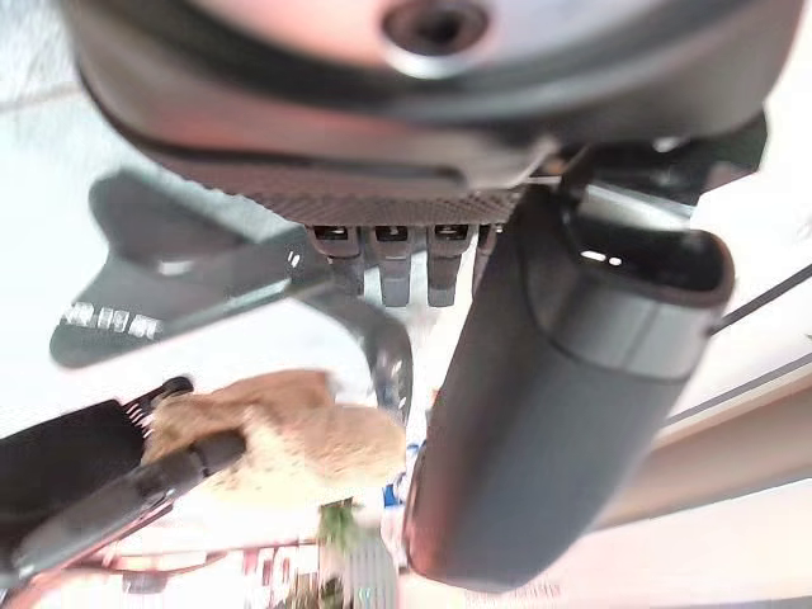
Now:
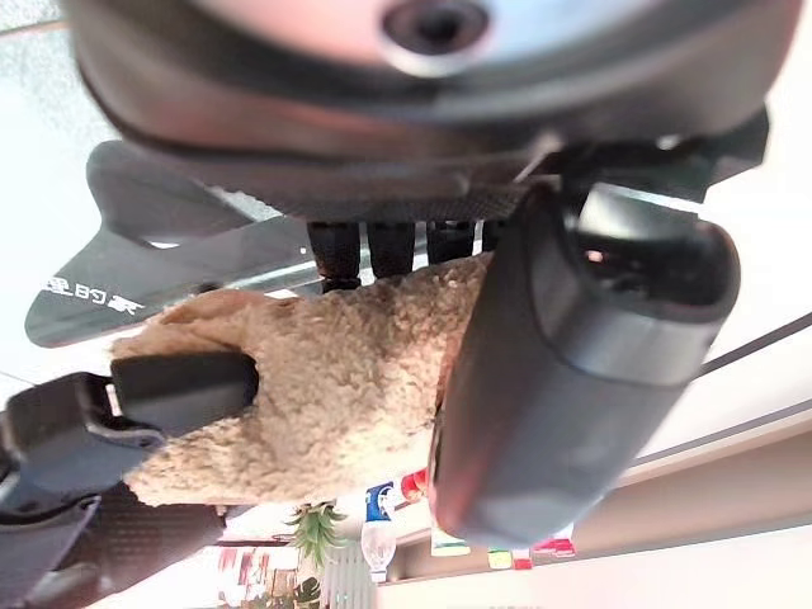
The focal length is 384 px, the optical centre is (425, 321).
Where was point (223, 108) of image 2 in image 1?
on the gripper
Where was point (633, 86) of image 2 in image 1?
on the gripper
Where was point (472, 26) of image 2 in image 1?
on the gripper
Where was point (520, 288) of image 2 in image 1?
on the gripper
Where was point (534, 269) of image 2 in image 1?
on the gripper
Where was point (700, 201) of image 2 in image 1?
on the gripper
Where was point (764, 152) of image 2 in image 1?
on the gripper
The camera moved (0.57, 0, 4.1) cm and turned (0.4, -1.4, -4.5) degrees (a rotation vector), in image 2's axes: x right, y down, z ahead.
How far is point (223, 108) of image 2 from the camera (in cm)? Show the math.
Same point in image 1: it moves with the camera, so can't triangulate
Estimated depth: about 5.1 cm
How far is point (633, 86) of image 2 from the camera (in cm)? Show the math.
Same point in image 1: it moves with the camera, so can't triangulate
Estimated depth: about 4.6 cm
